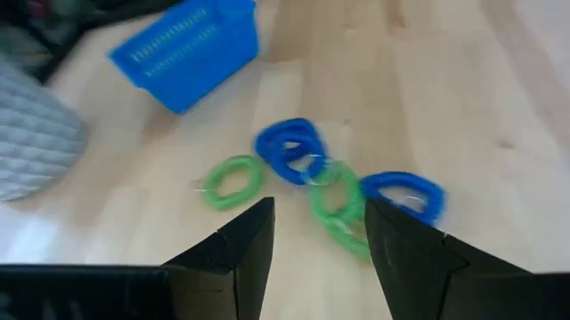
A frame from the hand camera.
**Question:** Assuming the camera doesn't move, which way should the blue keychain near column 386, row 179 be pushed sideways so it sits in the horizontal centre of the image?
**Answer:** left

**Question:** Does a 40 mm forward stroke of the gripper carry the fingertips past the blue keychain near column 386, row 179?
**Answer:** No

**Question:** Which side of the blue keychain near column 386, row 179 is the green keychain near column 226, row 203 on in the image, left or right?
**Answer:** left

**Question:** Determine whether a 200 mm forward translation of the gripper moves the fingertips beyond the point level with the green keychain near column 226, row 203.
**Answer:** Yes

